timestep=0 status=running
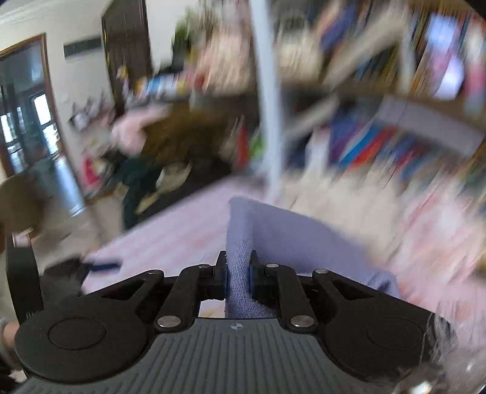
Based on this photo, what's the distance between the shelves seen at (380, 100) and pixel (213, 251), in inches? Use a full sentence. The vector from the shelves seen at (380, 100) to pixel (213, 251) has a length of 18.4 inches.
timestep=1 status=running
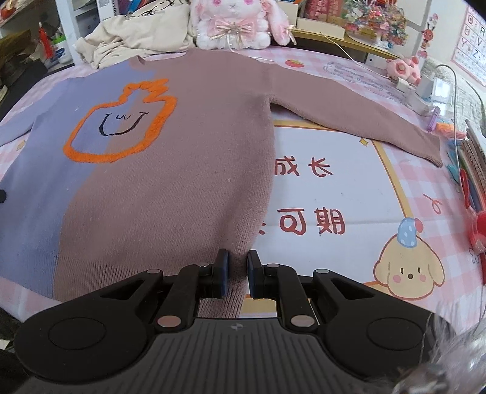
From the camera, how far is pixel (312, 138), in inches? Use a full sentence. From the lens, pixel (312, 138) is about 9.8 inches away.
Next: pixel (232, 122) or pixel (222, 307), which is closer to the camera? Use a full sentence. Depth-wise, of pixel (232, 122) and pixel (222, 307), the nearer is pixel (222, 307).
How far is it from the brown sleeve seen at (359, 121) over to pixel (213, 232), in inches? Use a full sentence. Between the brown sleeve seen at (359, 121) and pixel (213, 232), the distance is 10.1 inches.
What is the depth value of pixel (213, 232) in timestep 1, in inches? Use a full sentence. Pixel (213, 232) in timestep 1 is at a depth of 6.2 inches.
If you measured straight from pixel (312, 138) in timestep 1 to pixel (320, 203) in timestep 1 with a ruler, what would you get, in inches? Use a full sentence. A straight line from pixel (312, 138) in timestep 1 to pixel (320, 203) in timestep 1 would be 3.6 inches long.
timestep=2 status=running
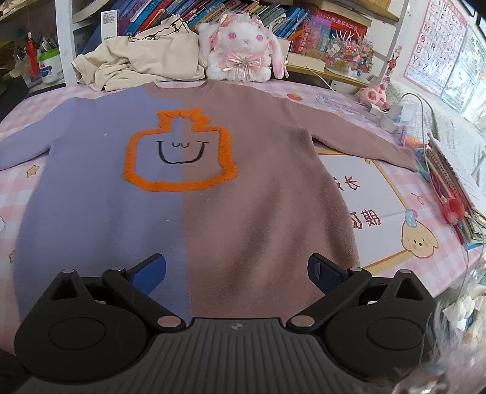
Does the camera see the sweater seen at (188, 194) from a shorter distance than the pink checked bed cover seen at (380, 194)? Yes.
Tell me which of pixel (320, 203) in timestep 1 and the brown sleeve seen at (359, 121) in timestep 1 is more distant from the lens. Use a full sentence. Of pixel (320, 203) in timestep 1 and the brown sleeve seen at (359, 121) in timestep 1, the more remote from the camera is the brown sleeve seen at (359, 121) in timestep 1.
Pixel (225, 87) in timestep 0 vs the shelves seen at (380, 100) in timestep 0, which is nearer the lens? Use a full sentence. In the depth comparison of pixel (225, 87) in timestep 0 and the shelves seen at (380, 100) in timestep 0, the closer one is the shelves seen at (380, 100) in timestep 0.
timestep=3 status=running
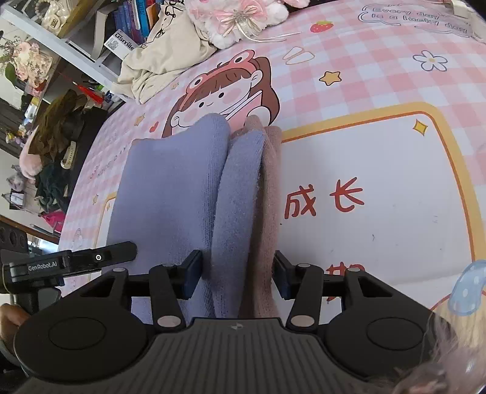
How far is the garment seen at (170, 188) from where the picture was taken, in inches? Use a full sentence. The garment seen at (170, 188) has a depth from the camera of 6.8 inches.
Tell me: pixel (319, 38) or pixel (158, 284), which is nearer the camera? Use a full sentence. Of pixel (319, 38) and pixel (158, 284), the one in front from the camera's view is pixel (158, 284).
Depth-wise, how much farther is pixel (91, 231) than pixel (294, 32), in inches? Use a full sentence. Compared with pixel (294, 32), pixel (91, 231) is farther from the lens by 4.5 inches.
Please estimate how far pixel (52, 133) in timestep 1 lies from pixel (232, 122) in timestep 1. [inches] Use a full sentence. The estimated distance from pixel (232, 122) in timestep 1 to pixel (52, 133) in timestep 1 is 10.7 inches.
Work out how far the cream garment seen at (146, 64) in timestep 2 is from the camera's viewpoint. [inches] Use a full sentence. From the look of it, the cream garment seen at (146, 64) in timestep 2 is 16.3 inches from the camera.
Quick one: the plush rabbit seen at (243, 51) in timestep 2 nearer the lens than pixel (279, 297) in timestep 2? No.
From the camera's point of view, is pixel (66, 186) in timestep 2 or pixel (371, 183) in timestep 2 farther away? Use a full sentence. Given pixel (371, 183) in timestep 2 and pixel (66, 186) in timestep 2, the farther one from the lens is pixel (371, 183) in timestep 2.
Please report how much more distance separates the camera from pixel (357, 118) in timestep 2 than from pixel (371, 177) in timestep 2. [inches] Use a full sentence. The distance from the camera to pixel (357, 118) in timestep 2 exceeds that to pixel (371, 177) in timestep 2 by 5.8 inches.
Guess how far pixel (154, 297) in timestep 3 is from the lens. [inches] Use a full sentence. The camera is separated from pixel (154, 297) in timestep 3 by 2.7 inches.
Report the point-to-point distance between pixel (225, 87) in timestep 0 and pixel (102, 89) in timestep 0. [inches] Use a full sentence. The distance from pixel (225, 87) in timestep 0 to pixel (102, 89) in timestep 0 is 83.6 inches.
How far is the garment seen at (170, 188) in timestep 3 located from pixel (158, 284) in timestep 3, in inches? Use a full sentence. The distance of the garment seen at (170, 188) in timestep 3 from pixel (158, 284) in timestep 3 is about 4.1 inches.
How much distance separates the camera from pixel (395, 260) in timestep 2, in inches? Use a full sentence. The distance from the camera to pixel (395, 260) in timestep 2 is 8.9 inches.
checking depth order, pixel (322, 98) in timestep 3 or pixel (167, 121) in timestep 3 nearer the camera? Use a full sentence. Between pixel (322, 98) in timestep 3 and pixel (167, 121) in timestep 3, the one more in the foreground is pixel (322, 98) in timestep 3.
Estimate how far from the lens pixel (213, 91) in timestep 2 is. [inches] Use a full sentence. The depth at pixel (213, 91) in timestep 2 is 15.7 inches.
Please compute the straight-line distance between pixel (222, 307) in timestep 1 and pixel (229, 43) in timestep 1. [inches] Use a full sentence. The Euclidean distance from pixel (222, 307) in timestep 1 to pixel (229, 43) in timestep 1 measures 18.2 inches.
